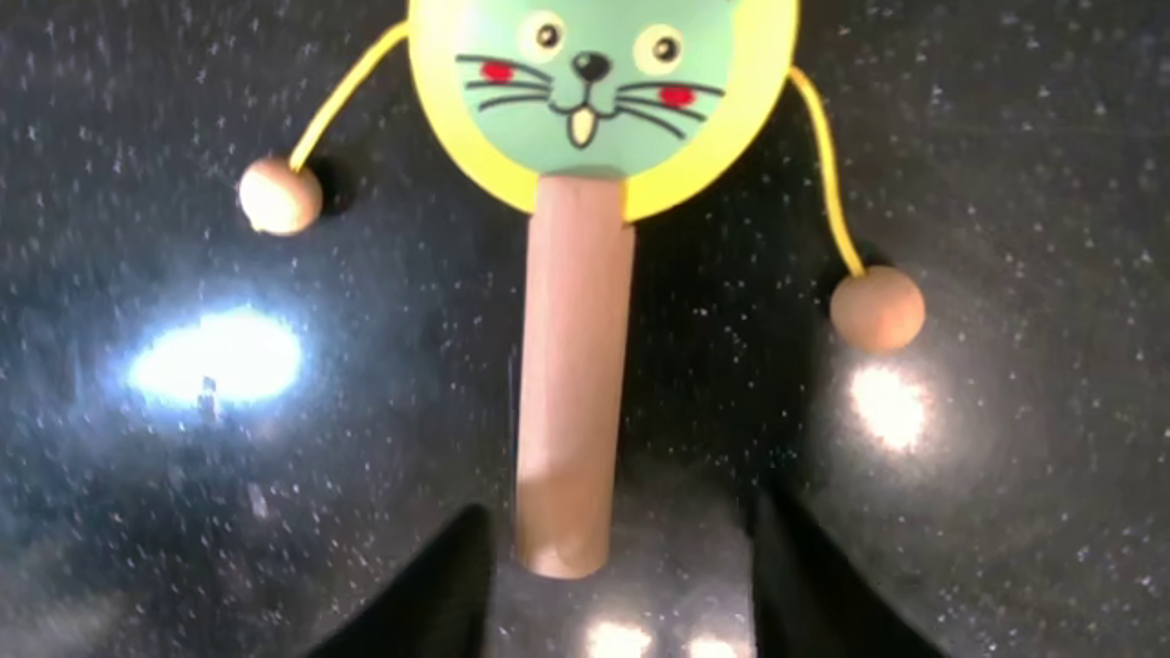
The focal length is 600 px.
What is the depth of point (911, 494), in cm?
9.5
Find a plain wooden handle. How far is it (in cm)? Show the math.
Pixel: (578, 231)
Endpoints: (562, 577), (584, 179)
Size in the image = √((584 - 562)² + (577 - 179)²) = 399 px
True size ≈ 5.6 cm
Depth = focal length · true size / size in the image = 600 · 5.6 / 399 = 8.4 cm
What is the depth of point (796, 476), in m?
0.098
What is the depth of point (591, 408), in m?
0.082
